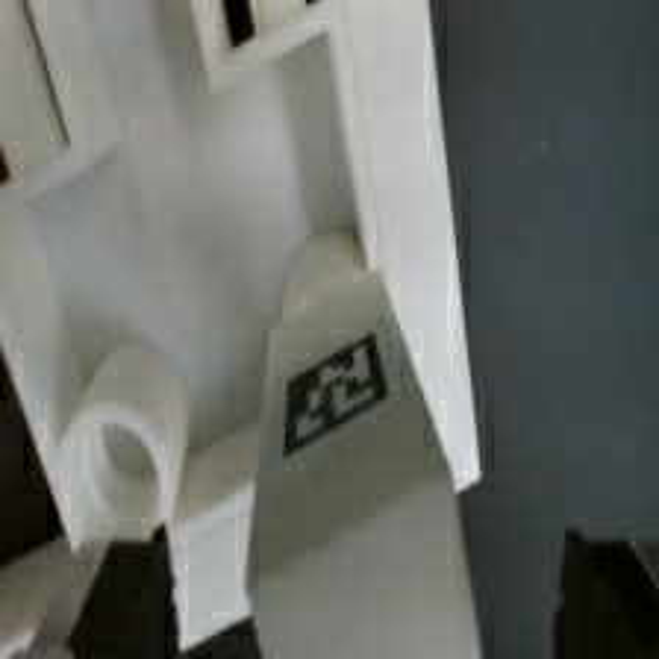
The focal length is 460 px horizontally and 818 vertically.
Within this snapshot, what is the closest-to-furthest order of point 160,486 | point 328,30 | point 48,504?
1. point 328,30
2. point 160,486
3. point 48,504

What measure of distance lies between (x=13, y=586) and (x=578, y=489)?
8.46 inches

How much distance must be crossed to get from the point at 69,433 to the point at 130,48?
6.8 centimetres

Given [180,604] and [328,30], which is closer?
[328,30]

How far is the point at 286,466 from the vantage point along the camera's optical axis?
0.086 m

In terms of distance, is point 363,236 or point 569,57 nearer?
point 363,236

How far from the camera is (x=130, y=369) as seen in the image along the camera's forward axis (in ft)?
0.497

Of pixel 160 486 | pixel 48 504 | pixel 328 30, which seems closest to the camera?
pixel 328 30

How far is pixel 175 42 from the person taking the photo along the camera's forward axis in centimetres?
14.2

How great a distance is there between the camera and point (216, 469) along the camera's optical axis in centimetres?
16.0

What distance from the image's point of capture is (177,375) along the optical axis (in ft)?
0.535

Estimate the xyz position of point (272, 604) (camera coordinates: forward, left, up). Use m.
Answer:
(0.071, 0.009, -0.024)

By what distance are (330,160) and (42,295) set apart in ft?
0.310

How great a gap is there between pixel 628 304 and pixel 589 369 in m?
0.019

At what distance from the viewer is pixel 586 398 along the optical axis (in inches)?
7.21

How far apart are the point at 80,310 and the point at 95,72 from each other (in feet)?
0.151

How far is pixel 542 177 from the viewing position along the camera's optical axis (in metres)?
0.163

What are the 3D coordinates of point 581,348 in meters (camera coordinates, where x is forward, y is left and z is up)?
(0.178, -0.094, -0.005)

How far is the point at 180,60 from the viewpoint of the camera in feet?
0.469

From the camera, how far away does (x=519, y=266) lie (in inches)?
6.64

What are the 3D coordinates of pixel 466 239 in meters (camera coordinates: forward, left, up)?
(0.164, -0.047, 0.017)

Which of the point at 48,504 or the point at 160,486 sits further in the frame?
the point at 48,504

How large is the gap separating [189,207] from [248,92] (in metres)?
0.029
